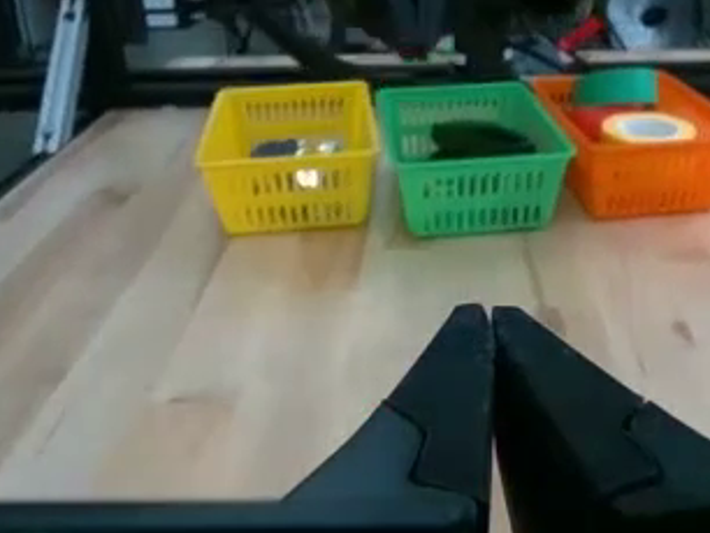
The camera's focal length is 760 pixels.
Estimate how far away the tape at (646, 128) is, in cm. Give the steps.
Actual span: about 6.2 cm
Opposite edges: (599, 127), (694, 127)
Span in pixels = 694 - 599 = 95 px
Depth = focal length * actual span / span in pixels = 760 * 6.2 / 95 = 49.6 cm
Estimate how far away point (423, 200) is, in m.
0.456
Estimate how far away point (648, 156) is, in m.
0.463
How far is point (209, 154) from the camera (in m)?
0.475
